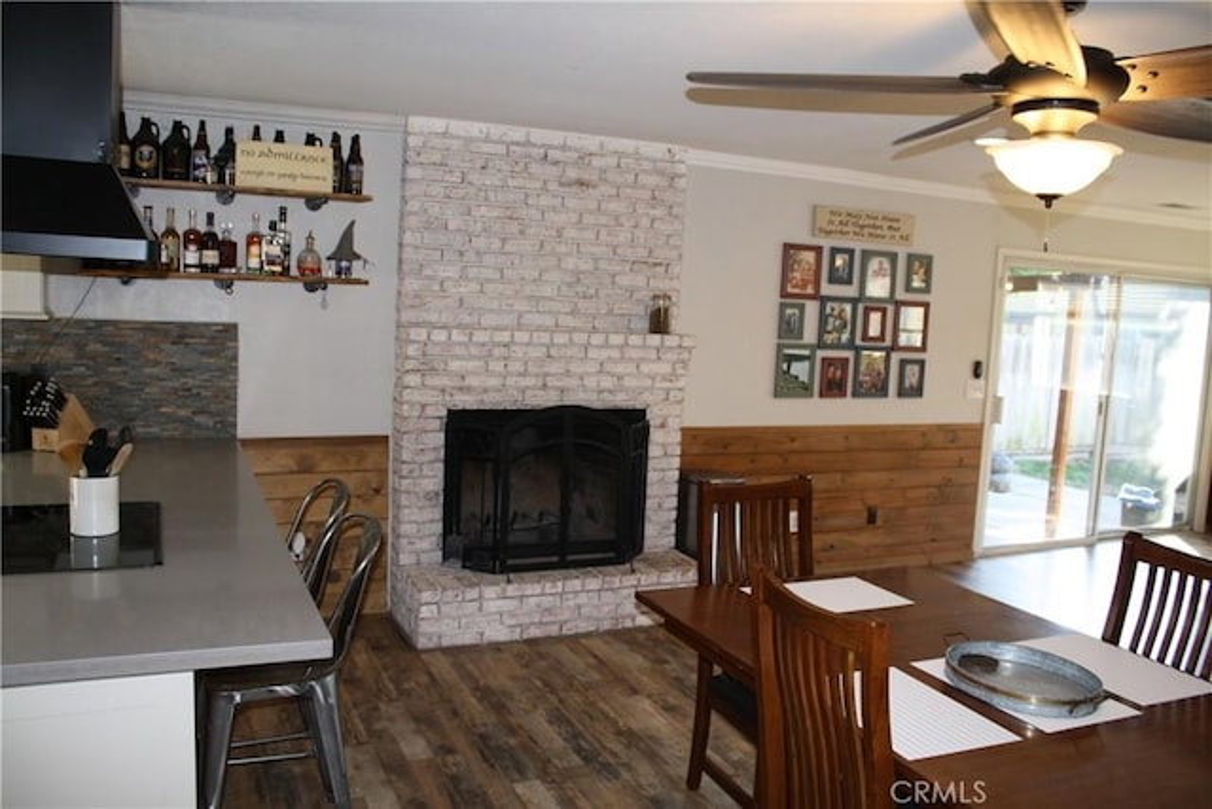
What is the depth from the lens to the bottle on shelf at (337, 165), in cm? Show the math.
Opposite edges: (334, 130), (339, 193)
Real size parallel to the image plane ≈ 27.3 cm
Apparent size = √((339 - 334)² + (193 - 130)²) = 63 px
Focal length ≈ 920 px
Depth = focal length · real size / apparent size = 920 · 27.3 / 63 = 398.7 cm
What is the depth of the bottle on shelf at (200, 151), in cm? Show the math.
Opposite edges: (200, 119), (200, 183)
Real size parallel to the image plane ≈ 26.2 cm
Apparent size = 183 - 119 = 64 px
Depth = focal length · real size / apparent size = 920 · 26.2 / 64 = 376.6 cm
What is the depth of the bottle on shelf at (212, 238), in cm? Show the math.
Opposite edges: (210, 211), (210, 272)
Real size parallel to the image plane ≈ 25.5 cm
Apparent size = 272 - 211 = 61 px
Depth = focal length · real size / apparent size = 920 · 25.5 / 61 = 384.6 cm
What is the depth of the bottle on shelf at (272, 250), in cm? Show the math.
Opposite edges: (272, 219), (272, 275)
Real size parallel to the image plane ≈ 23.7 cm
Apparent size = 275 - 219 = 56 px
Depth = focal length · real size / apparent size = 920 · 23.7 / 56 = 389.4 cm
